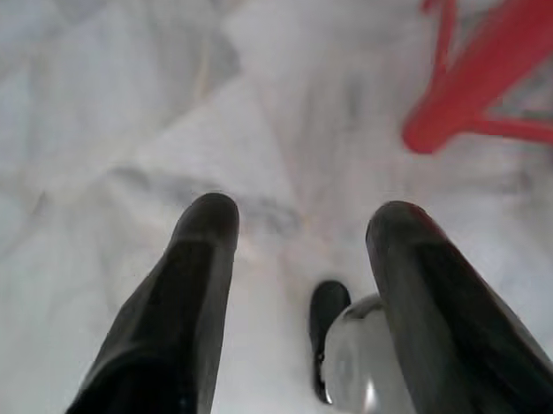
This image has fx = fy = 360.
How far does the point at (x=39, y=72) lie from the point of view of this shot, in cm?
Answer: 81.2
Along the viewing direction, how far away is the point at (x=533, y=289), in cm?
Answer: 60.3
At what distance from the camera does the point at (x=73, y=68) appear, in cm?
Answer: 80.5
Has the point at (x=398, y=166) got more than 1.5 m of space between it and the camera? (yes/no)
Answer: no
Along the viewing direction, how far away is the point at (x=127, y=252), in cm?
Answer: 68.5
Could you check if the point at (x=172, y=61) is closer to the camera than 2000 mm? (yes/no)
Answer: yes
